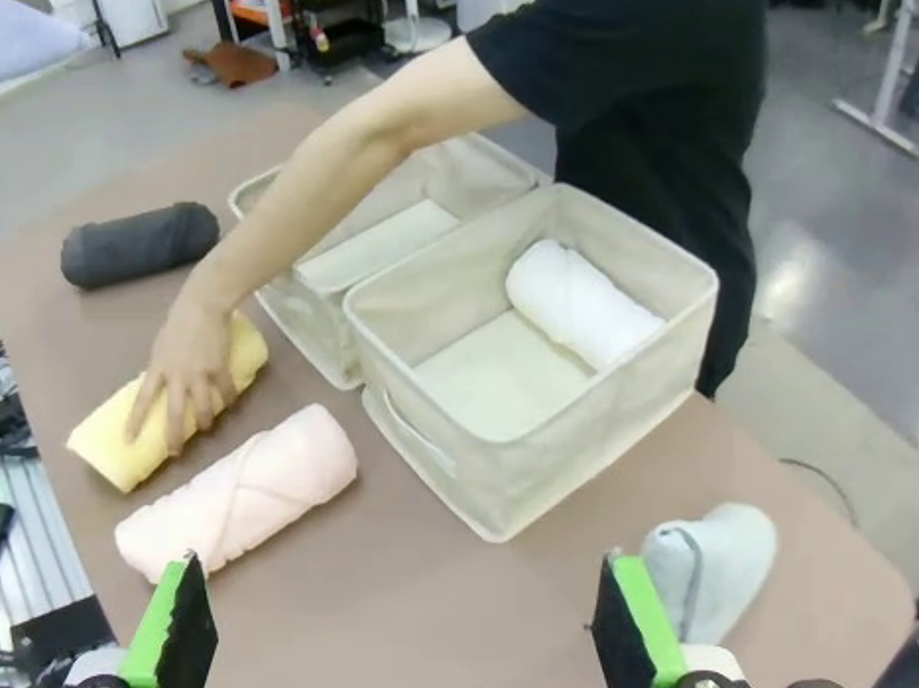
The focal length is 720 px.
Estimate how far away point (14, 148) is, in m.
3.07
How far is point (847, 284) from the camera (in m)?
1.94
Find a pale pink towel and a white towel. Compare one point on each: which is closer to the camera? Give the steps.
Pale pink towel: pixel (294, 466), depth ≈ 60.4 cm
White towel: pixel (555, 286), depth ≈ 69.9 cm
Compare the depths: 60.4 < 69.9
Closer: pale pink towel
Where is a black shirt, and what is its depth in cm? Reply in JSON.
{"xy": [634, 54], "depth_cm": 50.6}
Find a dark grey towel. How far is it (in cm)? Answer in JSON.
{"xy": [122, 250], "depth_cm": 85.4}
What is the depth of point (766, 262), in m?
2.03
